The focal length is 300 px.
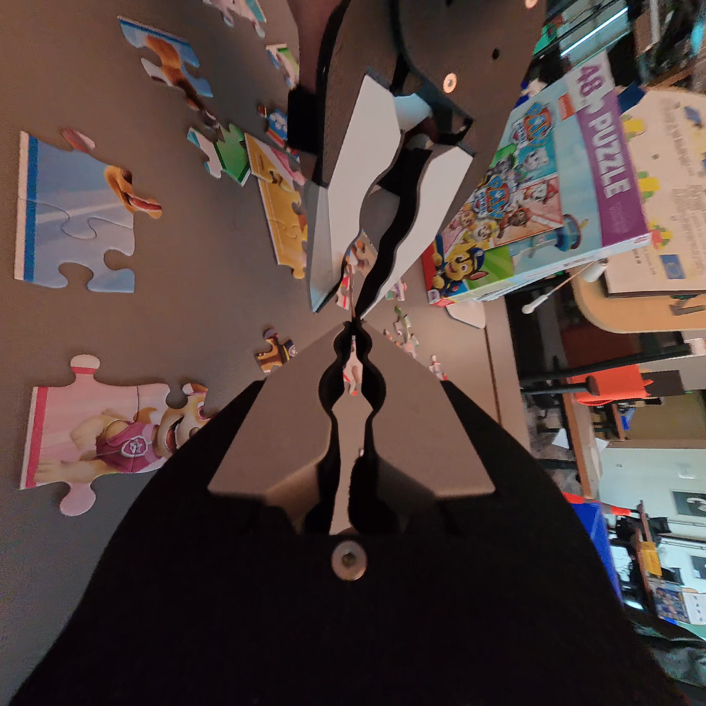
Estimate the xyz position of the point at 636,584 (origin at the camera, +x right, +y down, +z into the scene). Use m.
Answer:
(2.907, 2.365, 3.106)

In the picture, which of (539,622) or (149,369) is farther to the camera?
(149,369)

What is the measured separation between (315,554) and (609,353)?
1.526m

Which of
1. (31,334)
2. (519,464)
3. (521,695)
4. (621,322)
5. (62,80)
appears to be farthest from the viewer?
(621,322)

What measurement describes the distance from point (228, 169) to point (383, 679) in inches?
9.77

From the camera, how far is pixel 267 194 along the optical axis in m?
0.223

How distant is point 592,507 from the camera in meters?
0.493

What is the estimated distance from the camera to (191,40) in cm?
19.8

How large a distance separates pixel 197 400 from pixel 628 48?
7.877ft

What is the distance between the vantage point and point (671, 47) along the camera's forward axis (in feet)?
15.835

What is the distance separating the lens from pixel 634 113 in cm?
38.9

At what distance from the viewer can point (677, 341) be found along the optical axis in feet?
3.402

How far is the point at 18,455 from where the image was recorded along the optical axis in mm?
111

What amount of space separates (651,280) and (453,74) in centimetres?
36.9

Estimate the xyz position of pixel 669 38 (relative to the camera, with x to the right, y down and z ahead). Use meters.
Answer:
(4.965, -4.941, 4.713)

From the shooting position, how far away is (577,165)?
0.289 m

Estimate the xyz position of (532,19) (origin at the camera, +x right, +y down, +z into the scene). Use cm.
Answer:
(7.3, -13.7, 12.3)

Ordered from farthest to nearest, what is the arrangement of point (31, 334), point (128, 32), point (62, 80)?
1. point (128, 32)
2. point (62, 80)
3. point (31, 334)

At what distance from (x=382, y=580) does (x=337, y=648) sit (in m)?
0.010

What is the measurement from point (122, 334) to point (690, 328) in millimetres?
535

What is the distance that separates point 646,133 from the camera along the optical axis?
38.4cm

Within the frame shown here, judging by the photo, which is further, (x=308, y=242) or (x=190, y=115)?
(x=190, y=115)

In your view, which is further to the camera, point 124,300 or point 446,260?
point 446,260
